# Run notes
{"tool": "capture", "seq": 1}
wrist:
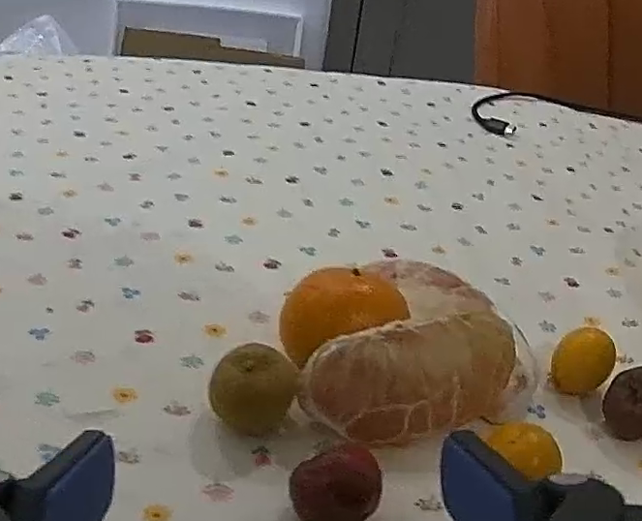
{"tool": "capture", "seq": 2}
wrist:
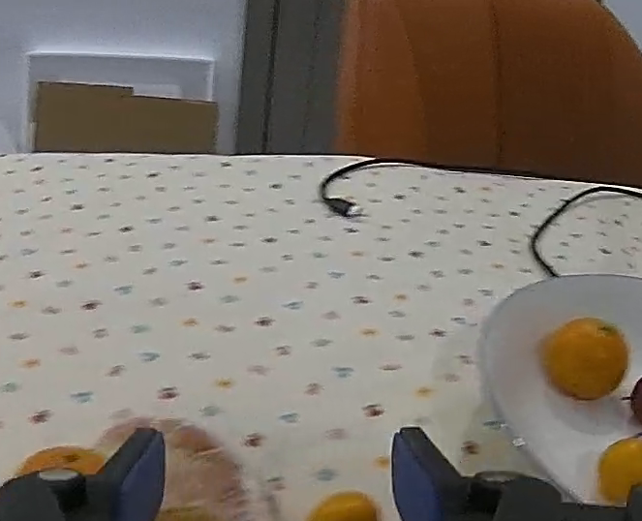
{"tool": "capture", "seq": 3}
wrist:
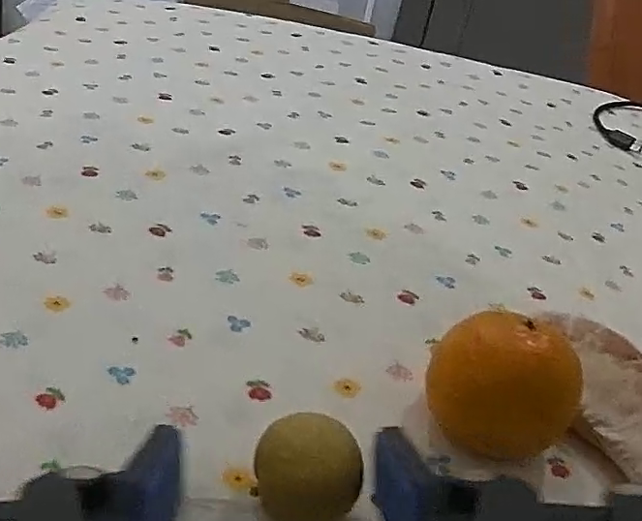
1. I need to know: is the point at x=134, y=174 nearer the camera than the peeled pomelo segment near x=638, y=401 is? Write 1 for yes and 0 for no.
0
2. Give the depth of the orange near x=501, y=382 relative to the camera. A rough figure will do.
179 mm
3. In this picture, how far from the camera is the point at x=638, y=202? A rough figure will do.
366 mm
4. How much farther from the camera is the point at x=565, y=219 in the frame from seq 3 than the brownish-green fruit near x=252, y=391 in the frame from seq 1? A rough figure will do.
119 mm
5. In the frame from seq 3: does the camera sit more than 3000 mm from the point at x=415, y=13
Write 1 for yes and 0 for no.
0
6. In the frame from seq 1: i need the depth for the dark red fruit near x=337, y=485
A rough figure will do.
181 mm
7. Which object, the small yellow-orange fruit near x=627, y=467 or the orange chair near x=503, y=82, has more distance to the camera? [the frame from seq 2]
the orange chair
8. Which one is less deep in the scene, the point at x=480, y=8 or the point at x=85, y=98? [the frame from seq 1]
the point at x=85, y=98
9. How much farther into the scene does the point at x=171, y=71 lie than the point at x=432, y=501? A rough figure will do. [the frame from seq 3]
273 mm
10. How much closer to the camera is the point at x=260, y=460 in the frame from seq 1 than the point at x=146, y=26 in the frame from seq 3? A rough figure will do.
225 mm
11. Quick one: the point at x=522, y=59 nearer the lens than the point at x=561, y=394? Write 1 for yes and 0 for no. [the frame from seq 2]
0
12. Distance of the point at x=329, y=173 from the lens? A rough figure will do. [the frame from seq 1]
398 mm
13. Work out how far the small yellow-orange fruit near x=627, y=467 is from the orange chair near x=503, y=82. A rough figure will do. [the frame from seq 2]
576 mm
